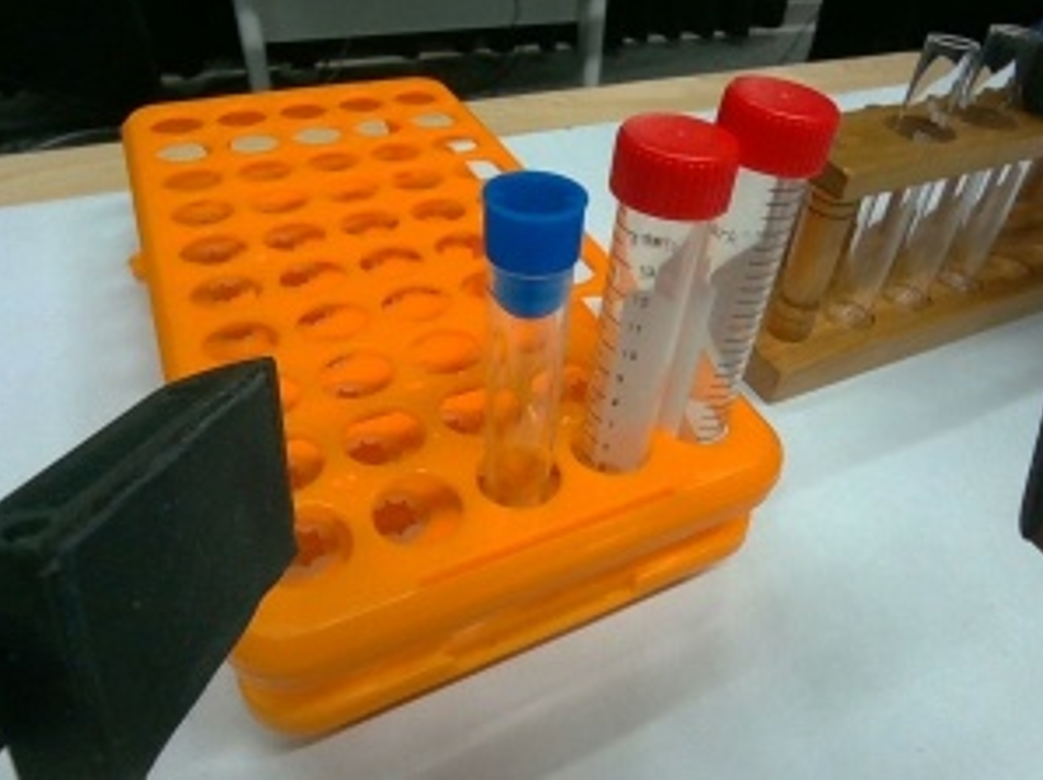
1. For my lab report, what is the width of the blue cap at pixel (537, 201) (cm)?
1.5
2. Give me a length estimate for the blue cap at pixel (537, 201). Answer in cm.
2.3
3. depth of the orange rack
Answer in cm.
21.8
